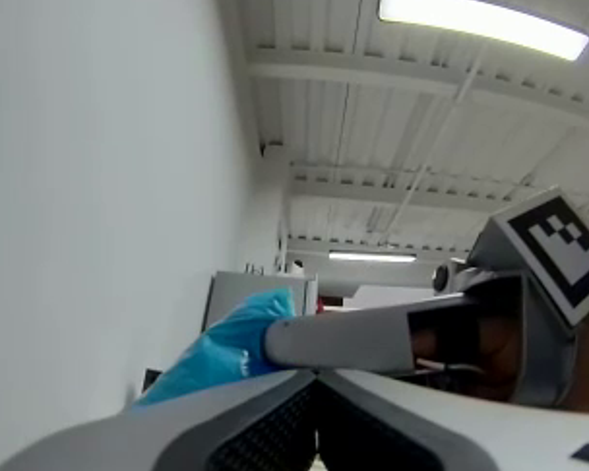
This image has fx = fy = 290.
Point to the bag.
(219, 342)
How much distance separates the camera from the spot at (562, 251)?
Looks like 0.11 metres.
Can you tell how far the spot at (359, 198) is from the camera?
Maybe 2.92 metres.
